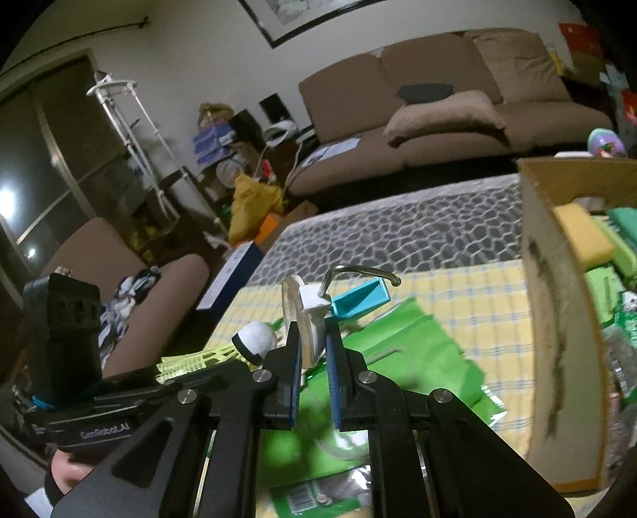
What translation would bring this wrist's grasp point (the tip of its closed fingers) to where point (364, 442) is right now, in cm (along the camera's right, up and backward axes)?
(5.1, -14.1, -6.6)

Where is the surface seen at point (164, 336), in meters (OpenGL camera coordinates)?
(-0.557, -0.268, -0.776)

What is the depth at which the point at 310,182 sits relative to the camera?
1163 mm

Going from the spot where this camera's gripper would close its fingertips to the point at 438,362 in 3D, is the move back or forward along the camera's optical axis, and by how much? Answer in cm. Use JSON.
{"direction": "forward", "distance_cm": 9.2}

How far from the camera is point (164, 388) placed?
0.341 ft

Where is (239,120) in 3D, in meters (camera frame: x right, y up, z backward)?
(-0.546, 1.070, -1.544)

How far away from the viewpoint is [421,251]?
40.7 centimetres

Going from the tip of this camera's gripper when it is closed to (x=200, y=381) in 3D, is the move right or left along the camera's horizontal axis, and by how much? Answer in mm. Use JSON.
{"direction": "left", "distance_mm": 66}

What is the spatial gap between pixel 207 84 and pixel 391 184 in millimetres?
1836

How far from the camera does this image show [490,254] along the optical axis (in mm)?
321

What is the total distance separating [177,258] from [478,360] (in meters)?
1.189

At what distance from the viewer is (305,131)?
1.516 meters

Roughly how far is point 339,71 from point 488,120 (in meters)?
1.069

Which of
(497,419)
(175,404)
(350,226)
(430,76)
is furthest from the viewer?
(430,76)

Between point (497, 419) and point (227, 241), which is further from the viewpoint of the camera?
point (227, 241)

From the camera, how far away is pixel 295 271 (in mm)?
548

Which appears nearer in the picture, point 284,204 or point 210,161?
point 284,204

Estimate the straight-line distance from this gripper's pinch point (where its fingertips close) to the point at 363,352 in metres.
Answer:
0.177

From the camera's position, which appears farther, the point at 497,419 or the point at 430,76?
the point at 430,76

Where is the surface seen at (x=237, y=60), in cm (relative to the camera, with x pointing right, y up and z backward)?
(-60.2, 163.5, -139.7)

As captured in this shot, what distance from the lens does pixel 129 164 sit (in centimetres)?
104.1

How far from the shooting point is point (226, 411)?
0.202 ft

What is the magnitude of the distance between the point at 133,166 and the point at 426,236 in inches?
57.82

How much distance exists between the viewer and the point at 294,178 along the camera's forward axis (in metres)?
1.211

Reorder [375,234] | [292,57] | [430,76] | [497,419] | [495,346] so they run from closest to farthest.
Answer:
[497,419]
[495,346]
[375,234]
[430,76]
[292,57]

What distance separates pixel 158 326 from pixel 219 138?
1.450 m

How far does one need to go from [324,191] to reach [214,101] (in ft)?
4.906
